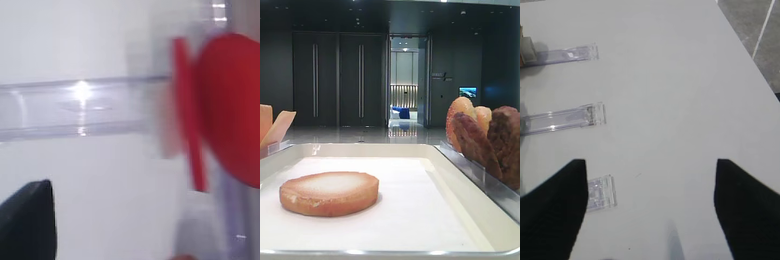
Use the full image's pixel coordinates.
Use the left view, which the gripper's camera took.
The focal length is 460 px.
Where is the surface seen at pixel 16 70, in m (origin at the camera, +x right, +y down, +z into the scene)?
(-0.069, -0.036, 0.286)

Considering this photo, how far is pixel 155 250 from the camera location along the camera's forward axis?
31.3 centimetres

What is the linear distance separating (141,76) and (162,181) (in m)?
0.070

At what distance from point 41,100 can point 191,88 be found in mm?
115

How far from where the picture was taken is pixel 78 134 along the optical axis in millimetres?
294

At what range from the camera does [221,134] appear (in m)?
0.231

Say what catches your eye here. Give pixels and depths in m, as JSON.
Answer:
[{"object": "tomato slices", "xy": [250, 123], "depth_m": 0.208}]

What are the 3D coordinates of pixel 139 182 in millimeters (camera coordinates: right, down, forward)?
(6, 34, 300)

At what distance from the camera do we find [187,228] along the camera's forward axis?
0.307m

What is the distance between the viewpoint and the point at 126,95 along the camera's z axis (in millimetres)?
284

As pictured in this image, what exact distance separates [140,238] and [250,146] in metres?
0.127

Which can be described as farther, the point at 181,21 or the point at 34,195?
the point at 181,21

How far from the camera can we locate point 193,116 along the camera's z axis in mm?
210

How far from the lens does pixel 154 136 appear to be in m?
0.290

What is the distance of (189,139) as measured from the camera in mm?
214

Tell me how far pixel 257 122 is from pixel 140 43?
10.1 cm

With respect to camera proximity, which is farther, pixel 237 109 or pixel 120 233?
pixel 120 233
